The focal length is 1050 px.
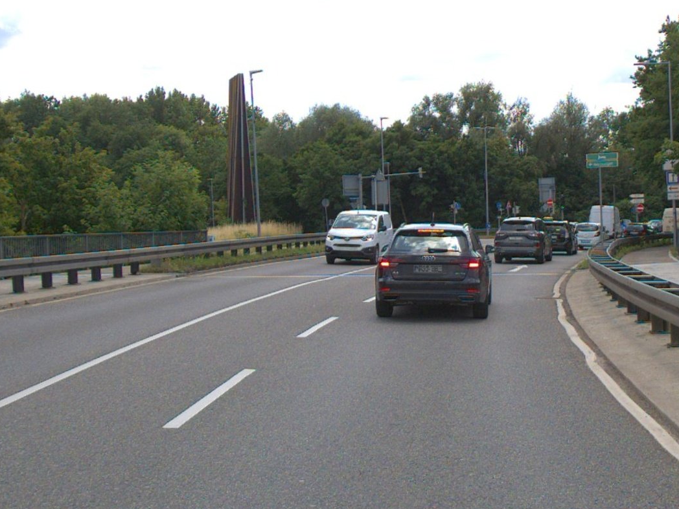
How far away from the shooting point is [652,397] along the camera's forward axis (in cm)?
876

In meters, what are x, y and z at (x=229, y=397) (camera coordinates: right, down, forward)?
(-0.94, 1.17, 9.10)

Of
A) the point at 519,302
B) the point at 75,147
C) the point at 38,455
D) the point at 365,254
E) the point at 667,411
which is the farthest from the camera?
the point at 75,147

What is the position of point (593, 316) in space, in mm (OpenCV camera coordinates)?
(3843, 894, 15673)

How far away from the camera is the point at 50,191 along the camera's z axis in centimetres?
3974

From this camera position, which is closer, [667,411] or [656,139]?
[667,411]

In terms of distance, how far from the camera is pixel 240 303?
1918cm

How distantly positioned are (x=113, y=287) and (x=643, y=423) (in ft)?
56.0

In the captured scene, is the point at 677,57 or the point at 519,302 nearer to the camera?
the point at 519,302

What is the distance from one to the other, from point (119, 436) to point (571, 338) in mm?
7445

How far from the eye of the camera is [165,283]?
25.8 metres

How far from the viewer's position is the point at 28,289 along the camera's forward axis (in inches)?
869

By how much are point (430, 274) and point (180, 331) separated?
3.67m

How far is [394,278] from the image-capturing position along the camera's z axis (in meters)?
15.5

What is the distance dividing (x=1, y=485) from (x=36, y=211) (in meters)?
33.7

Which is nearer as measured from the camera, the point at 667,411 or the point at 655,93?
the point at 667,411

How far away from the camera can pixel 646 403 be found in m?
8.63

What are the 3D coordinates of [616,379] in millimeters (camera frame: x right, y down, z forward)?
(2681, 1149, 10011)

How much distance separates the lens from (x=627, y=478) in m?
6.29

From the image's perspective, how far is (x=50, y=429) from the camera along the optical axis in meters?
7.83

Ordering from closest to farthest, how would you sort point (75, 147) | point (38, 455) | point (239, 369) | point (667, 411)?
1. point (38, 455)
2. point (667, 411)
3. point (239, 369)
4. point (75, 147)

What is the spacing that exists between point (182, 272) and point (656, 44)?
33566 mm

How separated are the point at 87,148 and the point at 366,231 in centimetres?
1146
